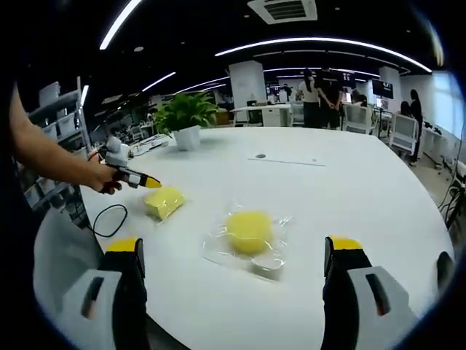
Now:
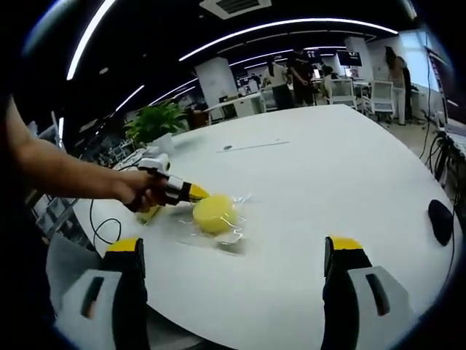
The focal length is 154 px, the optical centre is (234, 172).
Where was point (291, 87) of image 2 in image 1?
[319, 106]
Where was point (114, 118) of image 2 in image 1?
[139, 98]
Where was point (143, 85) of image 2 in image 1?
[175, 72]
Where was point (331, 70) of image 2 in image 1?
[364, 98]
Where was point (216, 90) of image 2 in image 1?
[246, 93]
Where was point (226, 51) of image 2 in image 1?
[262, 56]
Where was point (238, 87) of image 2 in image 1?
[267, 94]
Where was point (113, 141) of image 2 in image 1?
[133, 119]
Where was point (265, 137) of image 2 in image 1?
[300, 154]
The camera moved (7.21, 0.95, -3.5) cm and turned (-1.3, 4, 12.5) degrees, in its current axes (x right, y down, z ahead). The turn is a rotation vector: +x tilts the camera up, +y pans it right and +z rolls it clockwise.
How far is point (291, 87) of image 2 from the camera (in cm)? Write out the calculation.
Same point in image 1: (319, 106)
Lens distortion: too large to triangulate
Depth by eye ≈ 224.9 cm
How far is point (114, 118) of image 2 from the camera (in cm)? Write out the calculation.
Same point in image 1: (139, 98)
Lens distortion: too large to triangulate
Depth by eye ≈ 420.2 cm
